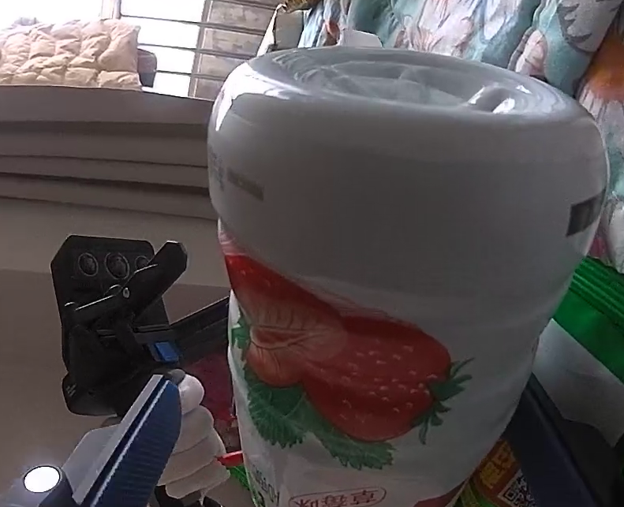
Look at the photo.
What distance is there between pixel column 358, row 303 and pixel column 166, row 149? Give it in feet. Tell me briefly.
Best guess: 4.6 feet.

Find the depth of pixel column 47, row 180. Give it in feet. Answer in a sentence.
Its depth is about 4.4 feet.

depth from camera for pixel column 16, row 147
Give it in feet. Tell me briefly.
About 4.0 feet.

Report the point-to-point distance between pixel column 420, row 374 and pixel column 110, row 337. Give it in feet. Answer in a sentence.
They're about 0.8 feet apart.

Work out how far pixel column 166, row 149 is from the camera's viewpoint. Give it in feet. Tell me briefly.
Close to 4.5 feet.

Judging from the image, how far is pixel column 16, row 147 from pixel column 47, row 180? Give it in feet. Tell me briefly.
Around 0.5 feet, point to point.

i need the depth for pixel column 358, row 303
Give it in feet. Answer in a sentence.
It's about 0.2 feet away.

